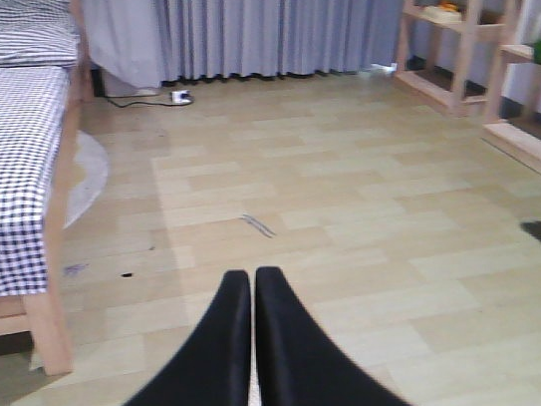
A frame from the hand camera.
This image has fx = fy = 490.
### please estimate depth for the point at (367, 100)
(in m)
2.736 m

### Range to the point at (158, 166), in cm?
196.7 cm

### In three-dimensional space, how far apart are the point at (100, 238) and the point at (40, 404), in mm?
518 mm

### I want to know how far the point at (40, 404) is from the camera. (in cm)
114.0 cm

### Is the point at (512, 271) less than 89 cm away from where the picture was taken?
Nope

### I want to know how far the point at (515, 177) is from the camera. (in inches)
88.1 in

